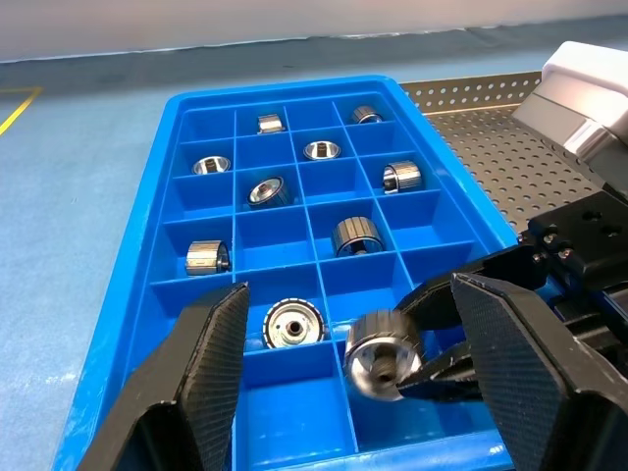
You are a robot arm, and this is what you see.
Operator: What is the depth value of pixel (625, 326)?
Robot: about 135 millimeters
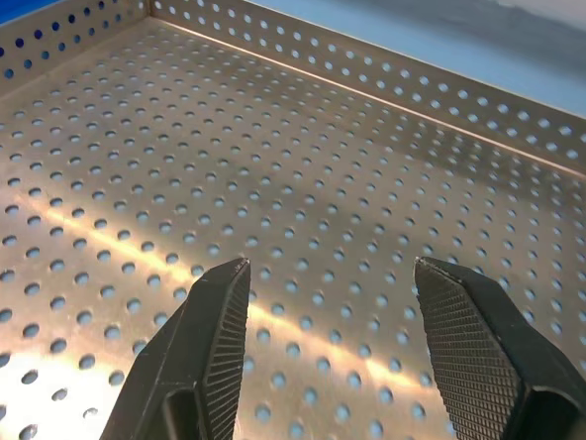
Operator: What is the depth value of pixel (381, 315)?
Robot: about 213 millimeters
